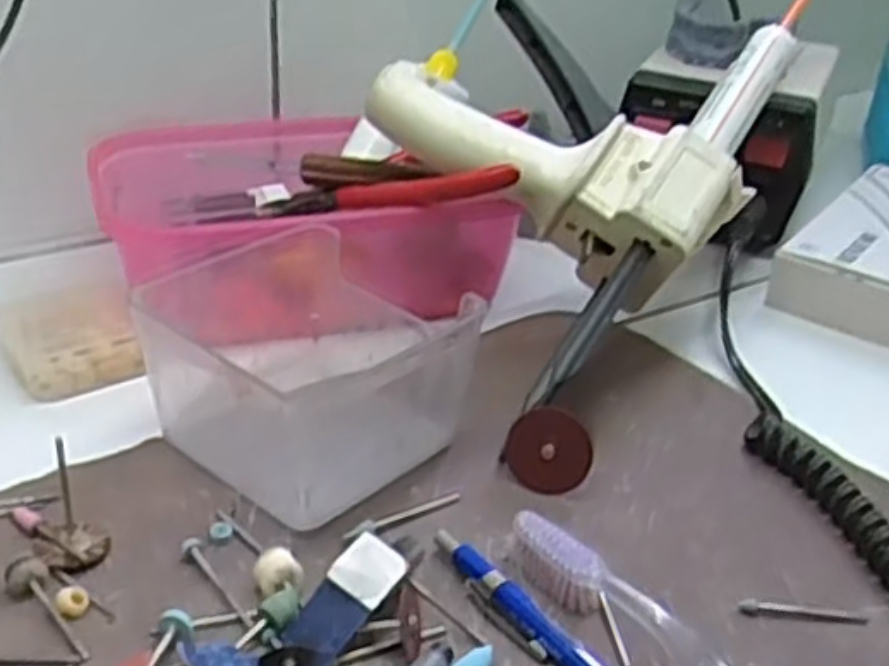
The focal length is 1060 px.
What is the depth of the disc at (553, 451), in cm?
38.8
